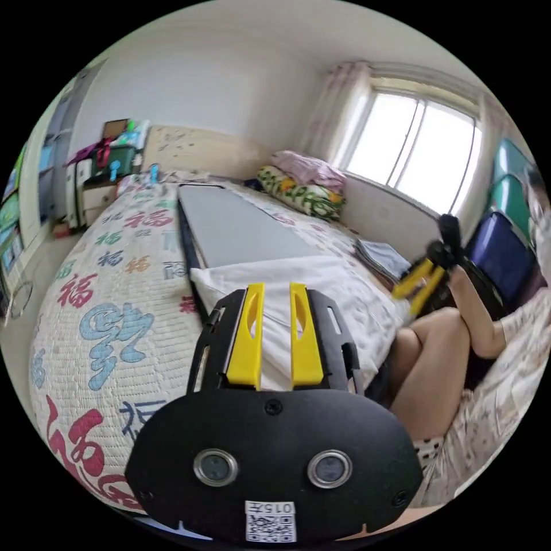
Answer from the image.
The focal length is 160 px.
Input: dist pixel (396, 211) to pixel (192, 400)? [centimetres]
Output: 219.6 cm.
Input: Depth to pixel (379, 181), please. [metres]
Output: 1.770 m.
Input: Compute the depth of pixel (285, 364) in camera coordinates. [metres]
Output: 0.282 m.
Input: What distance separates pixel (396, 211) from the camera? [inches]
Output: 58.4 in.
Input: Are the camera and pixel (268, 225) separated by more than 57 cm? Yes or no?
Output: Yes.
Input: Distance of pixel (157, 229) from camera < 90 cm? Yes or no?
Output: Yes.
